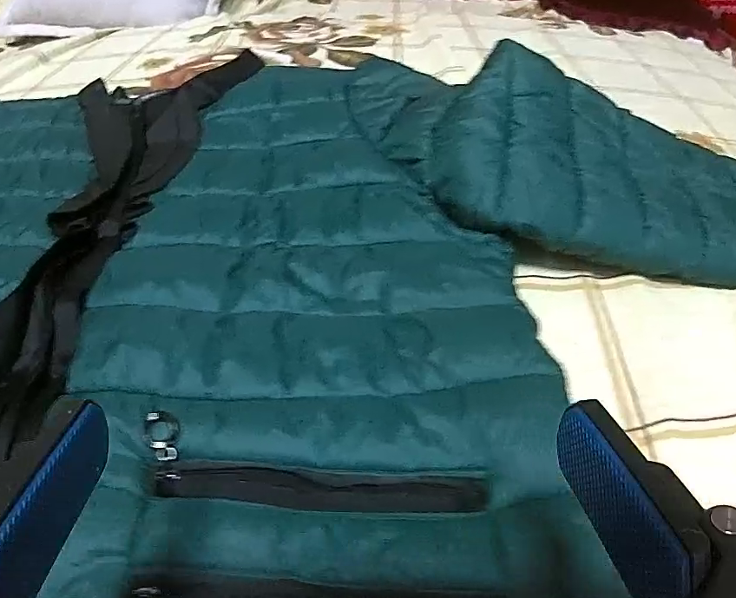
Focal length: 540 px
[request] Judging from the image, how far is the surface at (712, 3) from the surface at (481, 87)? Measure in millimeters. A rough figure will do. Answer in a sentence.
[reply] The actual distance between the surface at (712, 3) and the surface at (481, 87) is close to 1101 mm.
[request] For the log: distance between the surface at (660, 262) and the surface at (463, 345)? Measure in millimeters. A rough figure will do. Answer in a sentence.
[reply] A string stretched from the surface at (660, 262) to the surface at (463, 345) would measure 141 mm.
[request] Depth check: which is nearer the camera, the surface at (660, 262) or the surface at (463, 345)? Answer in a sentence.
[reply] Between the surface at (660, 262) and the surface at (463, 345), the one that comes first in depth is the surface at (463, 345).
